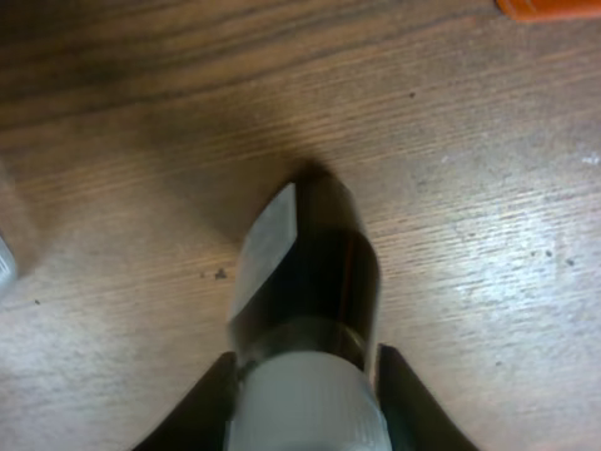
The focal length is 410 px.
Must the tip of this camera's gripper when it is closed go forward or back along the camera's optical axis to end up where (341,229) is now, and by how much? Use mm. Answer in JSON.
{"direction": "forward", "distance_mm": 23}

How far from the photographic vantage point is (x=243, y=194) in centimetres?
16.3

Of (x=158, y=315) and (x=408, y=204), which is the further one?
(x=158, y=315)

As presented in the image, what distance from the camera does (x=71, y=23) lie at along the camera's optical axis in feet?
0.45

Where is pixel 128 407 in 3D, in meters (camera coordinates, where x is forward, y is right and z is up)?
(0.213, -0.091, -0.097)

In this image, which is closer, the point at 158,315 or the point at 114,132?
the point at 114,132

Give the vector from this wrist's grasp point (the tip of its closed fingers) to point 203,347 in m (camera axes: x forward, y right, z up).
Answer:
(0.101, -0.045, -0.025)

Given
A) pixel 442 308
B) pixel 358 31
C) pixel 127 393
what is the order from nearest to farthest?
pixel 358 31
pixel 442 308
pixel 127 393

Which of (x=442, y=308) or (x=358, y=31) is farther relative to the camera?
(x=442, y=308)

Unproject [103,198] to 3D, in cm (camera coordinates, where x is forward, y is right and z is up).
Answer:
(16.3, -8.0, 1.1)

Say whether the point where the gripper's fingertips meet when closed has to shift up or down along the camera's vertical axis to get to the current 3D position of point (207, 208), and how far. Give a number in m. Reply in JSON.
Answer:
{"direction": "up", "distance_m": 0.041}

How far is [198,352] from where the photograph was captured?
0.20 meters

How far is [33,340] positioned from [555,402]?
0.873ft

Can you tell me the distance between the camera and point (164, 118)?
15.0 cm

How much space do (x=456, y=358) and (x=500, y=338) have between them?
0.02 m

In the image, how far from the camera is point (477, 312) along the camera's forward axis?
18.8cm

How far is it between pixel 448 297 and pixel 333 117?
97 mm

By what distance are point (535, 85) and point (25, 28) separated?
18.1 cm

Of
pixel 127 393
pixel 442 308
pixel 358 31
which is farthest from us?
pixel 127 393

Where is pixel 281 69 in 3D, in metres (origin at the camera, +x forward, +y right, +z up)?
(0.144, -0.007, 0.055)

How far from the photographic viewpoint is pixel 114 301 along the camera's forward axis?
18.4cm

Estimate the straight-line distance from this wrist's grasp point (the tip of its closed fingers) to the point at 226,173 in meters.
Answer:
0.09

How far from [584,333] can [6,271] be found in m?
0.26

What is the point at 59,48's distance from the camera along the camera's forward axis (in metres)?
0.14

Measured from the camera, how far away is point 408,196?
16.4 centimetres

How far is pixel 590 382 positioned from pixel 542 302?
61 millimetres

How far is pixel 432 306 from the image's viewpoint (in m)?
0.19
